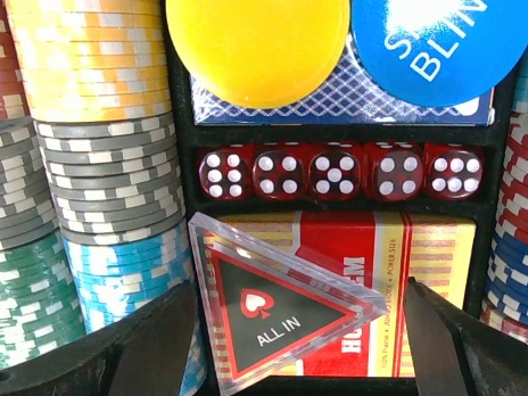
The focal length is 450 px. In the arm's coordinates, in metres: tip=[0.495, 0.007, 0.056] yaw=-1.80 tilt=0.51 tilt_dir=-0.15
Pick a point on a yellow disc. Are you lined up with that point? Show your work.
Yellow disc: pixel (260, 25)
Spot straight below the gripper: (299, 290)
Offset right in the image ≈ -0.009 m
Offset up in the image ≈ 0.081 m
Image right, in the arm's axes = (cos(yaw), sin(yaw)) = (cos(-1.80), sin(-1.80)) = (-0.227, -0.974)
Image up, in the arm's axes = (-sin(yaw), cos(yaw)) = (0.974, -0.227)
Move = offset right · image right + offset up · image up = -0.009 · (-0.227, -0.974) + 0.081 · (0.974, -0.227) = (0.081, -0.010) m
New position = tip + move = (0.495, 0.007) + (0.081, -0.010) = (0.576, -0.003) m
Length of the move = √(0.081² + (-0.010)²) = 0.082 m
Lined up (within 0.02 m)? 0.082 ≥ 0.02, so no
